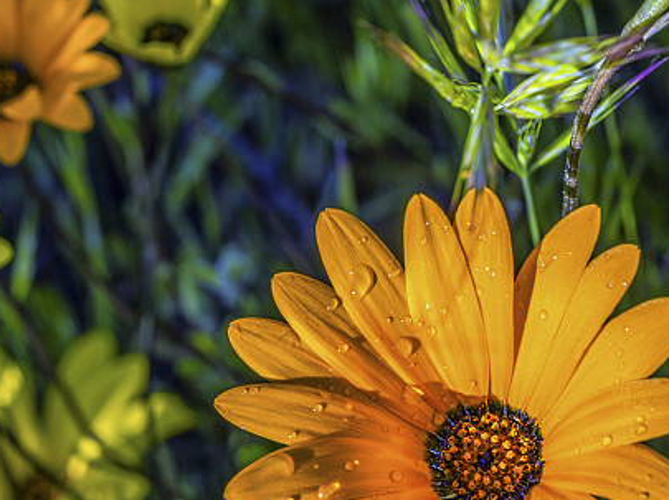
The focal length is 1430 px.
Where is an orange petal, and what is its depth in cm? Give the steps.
Pixel: (491, 278)
Edge pixels: (478, 190), (507, 395)
Size in the image = √((507 - 478)² + (395 - 190)²) = 207 px
Physical size ≈ 2.3 cm
Depth = focal length × physical size / size in the image = 1430 × 2.3 / 207 = 15.9 cm
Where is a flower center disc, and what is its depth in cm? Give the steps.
Pixel: (484, 457)
Edge pixels: (431, 485), (539, 429)
Size in the image = √((539 - 431)² + (485 - 429)²) = 122 px
Physical size ≈ 1.5 cm
Depth = focal length × physical size / size in the image = 1430 × 1.5 / 122 = 17.6 cm
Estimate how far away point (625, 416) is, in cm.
16.0
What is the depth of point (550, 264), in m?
0.161
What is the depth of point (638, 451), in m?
0.159
